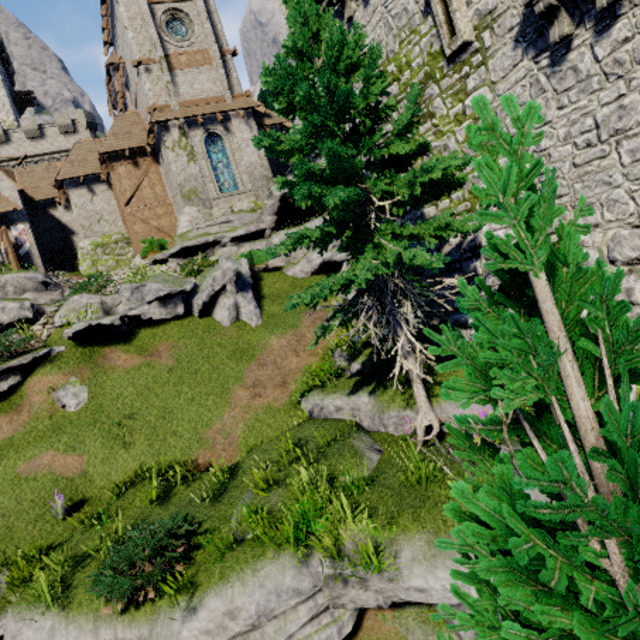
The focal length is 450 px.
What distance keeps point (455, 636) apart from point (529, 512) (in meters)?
6.86

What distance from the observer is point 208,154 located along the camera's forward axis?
2739cm

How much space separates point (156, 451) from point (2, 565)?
4.53 meters

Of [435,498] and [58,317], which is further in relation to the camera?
[58,317]

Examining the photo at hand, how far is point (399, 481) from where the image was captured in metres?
8.11

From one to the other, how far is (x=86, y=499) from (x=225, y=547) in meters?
6.49

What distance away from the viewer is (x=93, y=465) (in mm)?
13011

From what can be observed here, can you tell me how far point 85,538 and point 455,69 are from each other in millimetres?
14372

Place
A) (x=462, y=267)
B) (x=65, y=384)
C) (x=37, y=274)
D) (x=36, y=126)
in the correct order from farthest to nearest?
(x=36, y=126), (x=37, y=274), (x=65, y=384), (x=462, y=267)

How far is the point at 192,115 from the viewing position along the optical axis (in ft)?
86.3

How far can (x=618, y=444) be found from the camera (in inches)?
49.8

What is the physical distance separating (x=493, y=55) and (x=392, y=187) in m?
3.77

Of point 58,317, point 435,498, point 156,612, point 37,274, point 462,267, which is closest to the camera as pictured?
point 435,498

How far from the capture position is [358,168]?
8796 millimetres

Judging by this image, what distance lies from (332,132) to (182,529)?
835 cm

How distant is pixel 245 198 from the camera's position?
27.8m

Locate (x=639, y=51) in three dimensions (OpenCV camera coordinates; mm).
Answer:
(5183, -4394, 7896)

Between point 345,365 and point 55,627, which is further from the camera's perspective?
point 345,365

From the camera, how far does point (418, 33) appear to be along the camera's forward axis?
11672 mm

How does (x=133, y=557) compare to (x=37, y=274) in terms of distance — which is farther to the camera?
(x=37, y=274)

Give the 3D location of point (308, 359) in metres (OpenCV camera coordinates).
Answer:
(-0.47, 1.43, 16.34)

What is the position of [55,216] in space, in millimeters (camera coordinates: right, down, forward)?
(-19136, -7448, 31274)

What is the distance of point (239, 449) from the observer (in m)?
13.3
